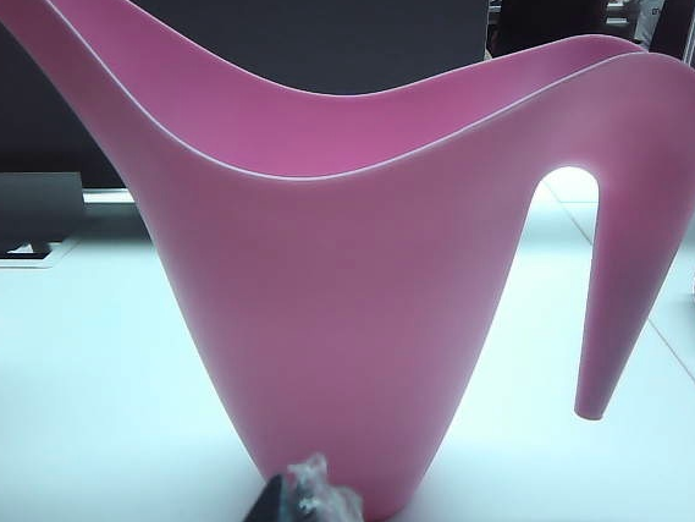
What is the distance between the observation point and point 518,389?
35.4cm

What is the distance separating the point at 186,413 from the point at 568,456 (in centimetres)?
22.2

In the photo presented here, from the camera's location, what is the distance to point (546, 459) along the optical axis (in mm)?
302

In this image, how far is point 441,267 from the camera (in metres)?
0.183

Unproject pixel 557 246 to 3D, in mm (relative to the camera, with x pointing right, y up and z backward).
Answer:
(199, 14, -531)

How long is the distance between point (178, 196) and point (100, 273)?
372 millimetres

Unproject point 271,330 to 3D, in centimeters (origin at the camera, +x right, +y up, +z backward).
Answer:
(-2.7, -2.5, -19.5)

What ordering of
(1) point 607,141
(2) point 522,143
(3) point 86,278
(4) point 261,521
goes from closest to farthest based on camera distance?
(4) point 261,521
(2) point 522,143
(1) point 607,141
(3) point 86,278

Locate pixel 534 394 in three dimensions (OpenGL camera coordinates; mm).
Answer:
(117, -83, -349)

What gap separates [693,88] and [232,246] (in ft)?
0.501

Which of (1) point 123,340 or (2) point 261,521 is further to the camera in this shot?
(1) point 123,340

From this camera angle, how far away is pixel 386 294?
184mm

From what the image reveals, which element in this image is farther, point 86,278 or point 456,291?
point 86,278

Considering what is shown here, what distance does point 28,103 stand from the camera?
0.583 meters

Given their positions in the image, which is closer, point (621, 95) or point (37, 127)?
point (621, 95)

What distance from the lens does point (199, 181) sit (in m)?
0.169

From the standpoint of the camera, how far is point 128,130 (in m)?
0.178

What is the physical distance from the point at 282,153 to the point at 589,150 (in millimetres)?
133

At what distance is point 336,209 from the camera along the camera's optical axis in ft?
0.537

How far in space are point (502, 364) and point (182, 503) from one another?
0.217 metres

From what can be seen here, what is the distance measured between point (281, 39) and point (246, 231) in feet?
1.410

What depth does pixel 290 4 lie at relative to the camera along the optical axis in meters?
0.533

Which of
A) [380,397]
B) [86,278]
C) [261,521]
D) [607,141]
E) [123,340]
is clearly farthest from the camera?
[86,278]
